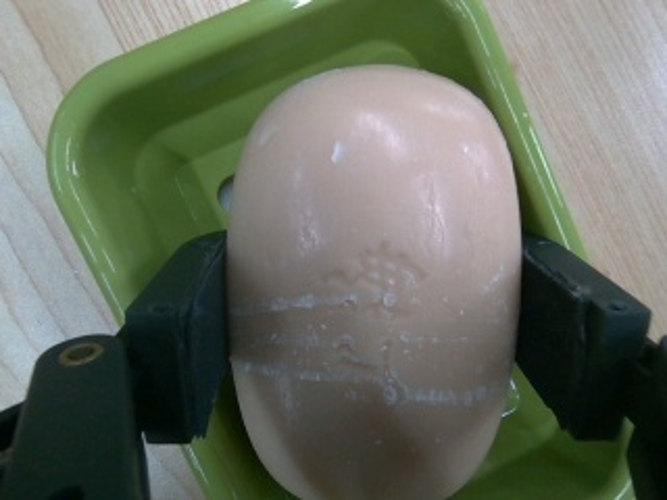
(1) Taking 10 cm as the threshold, is the spot at (336, 290) beyond it from the camera? (yes/no)
Solution: no
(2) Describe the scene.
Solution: A smooth, rounded, peach-colored bar with worn markings is held between two dark gripper fingers. Below it is a shiny green tray with rounded corners. The tray rests on a light wood-grain surface.
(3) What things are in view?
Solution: A peach-colored bar that looks like soap, a green tray, dark gripper fingers and a wood-grain surface are in view.
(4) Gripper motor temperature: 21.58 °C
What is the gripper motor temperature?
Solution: The gripper motor temperature is 21.58 °C.
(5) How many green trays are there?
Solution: Just one.
(6) Need to know the nearer one: the spot at (369, 57) or the pink soap bar seen at (374, 271).
Solution: The pink soap bar seen at (374, 271) is the nearer one.
